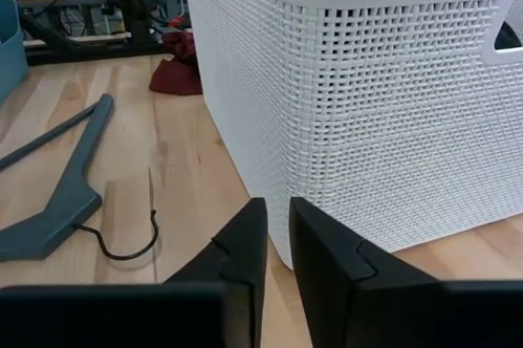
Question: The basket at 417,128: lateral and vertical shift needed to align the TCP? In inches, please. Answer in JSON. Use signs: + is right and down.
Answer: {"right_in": 3.3, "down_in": -0.2}

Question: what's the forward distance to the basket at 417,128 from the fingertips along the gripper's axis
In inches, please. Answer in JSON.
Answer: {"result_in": 3.6}

